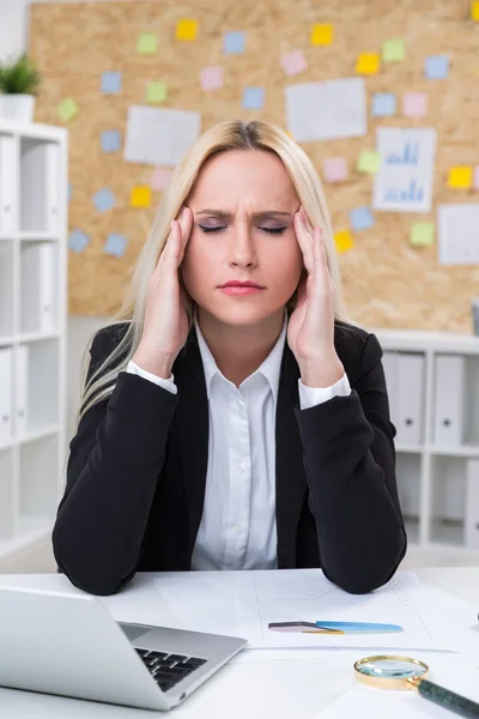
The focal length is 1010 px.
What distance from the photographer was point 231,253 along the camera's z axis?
1.55 metres

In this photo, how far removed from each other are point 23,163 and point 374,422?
102 inches

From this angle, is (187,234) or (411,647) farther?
(187,234)

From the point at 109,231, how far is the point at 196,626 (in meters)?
3.14

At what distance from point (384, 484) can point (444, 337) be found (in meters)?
2.36

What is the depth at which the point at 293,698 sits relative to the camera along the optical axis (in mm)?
1024

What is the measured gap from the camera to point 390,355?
381 cm

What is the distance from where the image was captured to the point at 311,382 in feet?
4.93

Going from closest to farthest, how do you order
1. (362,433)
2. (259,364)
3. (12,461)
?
(362,433), (259,364), (12,461)

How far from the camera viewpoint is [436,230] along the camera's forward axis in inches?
153

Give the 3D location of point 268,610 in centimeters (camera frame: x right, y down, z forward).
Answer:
(4, 32, 131)

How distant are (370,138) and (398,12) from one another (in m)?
0.48

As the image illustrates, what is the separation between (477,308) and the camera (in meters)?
3.74

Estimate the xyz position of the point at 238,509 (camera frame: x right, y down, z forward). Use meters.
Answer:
(0.00, 0.24, 1.63)

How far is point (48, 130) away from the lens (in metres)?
3.80

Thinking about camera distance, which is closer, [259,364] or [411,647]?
[411,647]

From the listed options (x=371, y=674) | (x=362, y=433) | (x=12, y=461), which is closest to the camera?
(x=371, y=674)

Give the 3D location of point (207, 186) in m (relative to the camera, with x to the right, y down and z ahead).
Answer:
(-0.05, -0.27, 1.60)

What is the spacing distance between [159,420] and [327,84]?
282cm

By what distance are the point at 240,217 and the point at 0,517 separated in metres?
2.40

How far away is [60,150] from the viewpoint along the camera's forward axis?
391cm

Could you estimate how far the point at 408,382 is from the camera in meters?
3.81

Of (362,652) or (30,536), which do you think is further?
(30,536)
